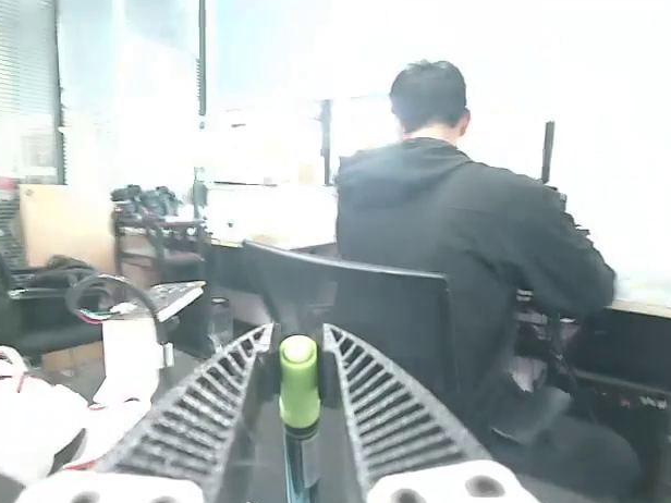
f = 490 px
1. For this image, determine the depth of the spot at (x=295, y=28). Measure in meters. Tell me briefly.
Looks like 2.60 m.
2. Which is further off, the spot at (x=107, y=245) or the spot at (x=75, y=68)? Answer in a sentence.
The spot at (x=75, y=68) is further.
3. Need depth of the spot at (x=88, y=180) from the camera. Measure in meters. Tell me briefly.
3.00 m.
